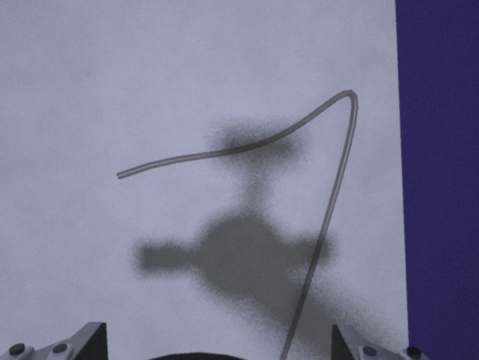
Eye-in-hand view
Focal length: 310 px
In the gripper's camera frame: up or down to point at the point at 100,141? Reply in plain English.

Direction: up.

Relative to the gripper, is the point at 100,141 on the left?

Yes

The point at 272,334: still ahead of the fingertips after they advance 100 millimeters in the direction they face?

Yes

How far away from the fingertips is the point at 53,309? Roughly is fine. Reply in plain English.

186 millimeters, roughly.

